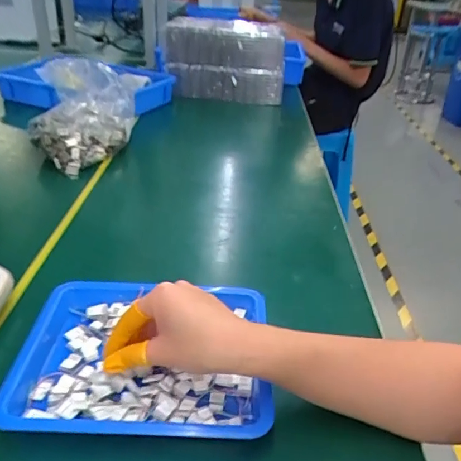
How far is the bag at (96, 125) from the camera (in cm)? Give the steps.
Endpoints: (100, 62), (65, 175)
Physical size: about 21.0 cm
Size in the image = sqrt((100 - 65)^2 + (175 - 62)^2) = 118 px
Focal length: about 450 px
Distance = focal length * physical size / size in the image = 450 * 21.0 / 118 = 80.1 cm
